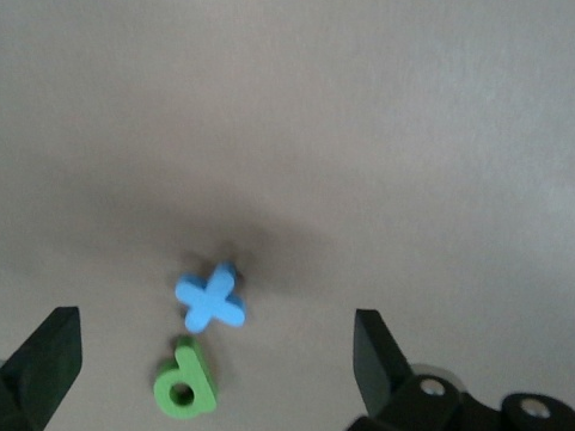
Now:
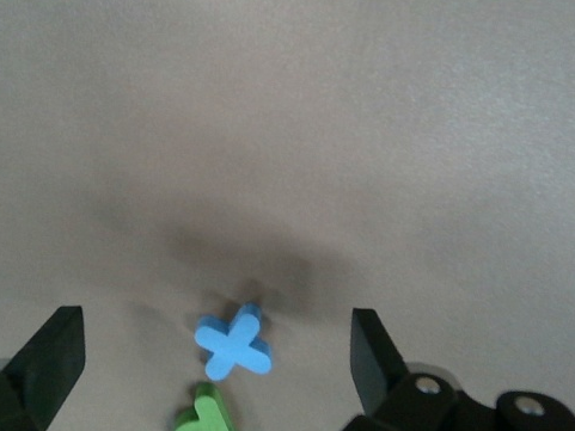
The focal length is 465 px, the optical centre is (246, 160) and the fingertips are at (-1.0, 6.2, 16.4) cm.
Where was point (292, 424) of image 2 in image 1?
[264, 372]
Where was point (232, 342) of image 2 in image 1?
[209, 297]
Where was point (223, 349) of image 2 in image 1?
[200, 304]
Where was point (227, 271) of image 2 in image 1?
[205, 234]
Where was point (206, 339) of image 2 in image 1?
[185, 295]
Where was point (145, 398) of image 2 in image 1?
[129, 350]
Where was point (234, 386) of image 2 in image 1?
[211, 337]
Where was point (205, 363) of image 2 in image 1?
[184, 317]
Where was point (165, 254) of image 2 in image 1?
[147, 221]
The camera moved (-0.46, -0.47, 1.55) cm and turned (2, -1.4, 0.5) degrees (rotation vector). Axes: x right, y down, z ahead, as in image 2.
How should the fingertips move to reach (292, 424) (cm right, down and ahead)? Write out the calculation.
Same point in image 1: (264, 372)
Lens distortion: small
Without the rotation = (264, 372) rotated by (-2, 1.4, -0.5) degrees = (278, 392)
Shift in y = 392 - 424 = -32 px
Pixels from centre = 392 - 160 = 232 px
Depth = (focal length · move down - pixels from centre · move ahead) / shift = (465 · (-0.47) - 232 · 1.55) / (-32) = (-218.55 - 359.6) / (-32) = -578.15 / (-32) = 18.1 cm
Right of the camera = (x - centre x) · depth / focal length = (292 - 246) · 18.1 / 465 = 1.8 cm
Down from the camera = (y - centre y) · depth / focal length = (424 - 160) · 18.1 / 465 = 10.3 cm
Offset = (right, down, depth) - fingertips = (1.8, 10.3, 18.1) - (-1.0, 6.2, 16.4) = (2.8, 4.1, 1.7) cm
Between the fingers? no
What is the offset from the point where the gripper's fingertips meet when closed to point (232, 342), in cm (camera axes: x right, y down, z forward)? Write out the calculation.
Same point in image 1: (209, 297)
Lens distortion: small
Without the rotation = (209, 297) rotated by (-2, 1.4, -0.5) degrees = (221, 315)
Shift in y = 315 - 342 = -27 px
Pixels from centre = 315 - 160 = 155 px
Depth = (focal length · move down - pixels from centre · move ahead) / shift = (465 · (-0.47) - 155 · 1.55) / (-27) = (-218.55 - 240.25) / (-27) = -458.8 / (-27) = 17.0 cm
Right of the camera = (x - centre x) · depth / focal length = (232 - 246) · 17.0 / 465 = -0.5 cm
Down from the camera = (y - centre y) · depth / focal length = (342 - 160) · 17.0 / 465 = 6.7 cm
Offset = (right, down, depth) - fingertips = (-0.5, 6.7, 17.0) - (-1.0, 6.2, 16.4) = (0.5, 0.5, 0.6) cm
Between the fingers? maybe
